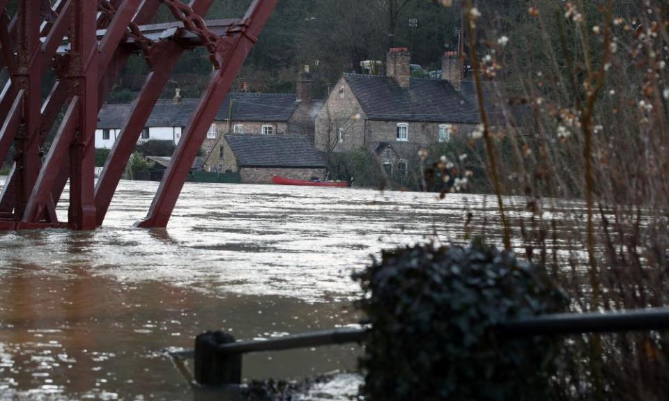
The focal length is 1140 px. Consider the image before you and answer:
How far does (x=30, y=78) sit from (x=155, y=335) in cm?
813

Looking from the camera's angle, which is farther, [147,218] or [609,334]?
[147,218]

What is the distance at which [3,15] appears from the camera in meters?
14.2

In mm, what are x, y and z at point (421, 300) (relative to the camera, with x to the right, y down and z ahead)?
(231, 264, 3006)

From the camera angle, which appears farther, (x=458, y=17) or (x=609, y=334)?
(x=458, y=17)

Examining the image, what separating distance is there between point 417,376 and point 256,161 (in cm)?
6450

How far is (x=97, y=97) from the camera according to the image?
40.7 ft

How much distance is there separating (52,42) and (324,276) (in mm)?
6858

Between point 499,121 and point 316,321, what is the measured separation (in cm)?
183

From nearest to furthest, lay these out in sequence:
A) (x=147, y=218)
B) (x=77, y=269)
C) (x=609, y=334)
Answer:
(x=609, y=334) → (x=77, y=269) → (x=147, y=218)

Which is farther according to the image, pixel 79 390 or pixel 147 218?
pixel 147 218

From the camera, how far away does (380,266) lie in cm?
327

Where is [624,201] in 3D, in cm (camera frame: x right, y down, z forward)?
(118, 0, 462)

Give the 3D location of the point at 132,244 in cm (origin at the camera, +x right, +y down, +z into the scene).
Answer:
(-200, 44, 1127)

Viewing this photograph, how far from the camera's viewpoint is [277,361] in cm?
518

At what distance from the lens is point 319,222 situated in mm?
16906

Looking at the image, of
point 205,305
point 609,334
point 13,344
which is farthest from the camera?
point 205,305

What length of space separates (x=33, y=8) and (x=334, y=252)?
192 inches

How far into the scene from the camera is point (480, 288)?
3.03 meters

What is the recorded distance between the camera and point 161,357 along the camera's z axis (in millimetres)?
5180

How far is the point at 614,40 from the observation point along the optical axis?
4988 mm

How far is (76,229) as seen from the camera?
12727mm

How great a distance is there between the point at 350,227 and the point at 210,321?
9.23 meters
